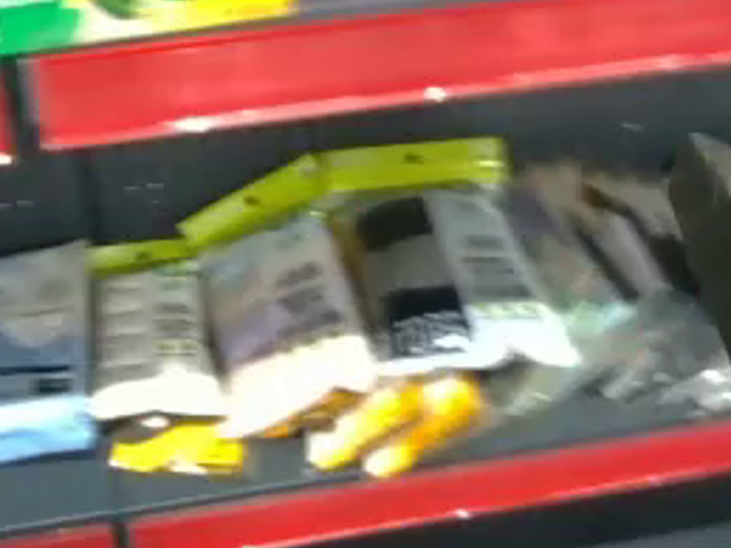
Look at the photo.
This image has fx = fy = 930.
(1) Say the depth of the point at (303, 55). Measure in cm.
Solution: 39.2 cm.
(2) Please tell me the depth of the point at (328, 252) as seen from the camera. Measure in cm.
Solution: 75.2 cm.
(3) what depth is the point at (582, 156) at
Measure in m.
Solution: 0.923 m.
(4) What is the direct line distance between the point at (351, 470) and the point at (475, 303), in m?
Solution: 0.153 m.
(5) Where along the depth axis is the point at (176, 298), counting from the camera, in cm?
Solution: 76.9 cm.
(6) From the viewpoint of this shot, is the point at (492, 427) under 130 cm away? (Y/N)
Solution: Y.
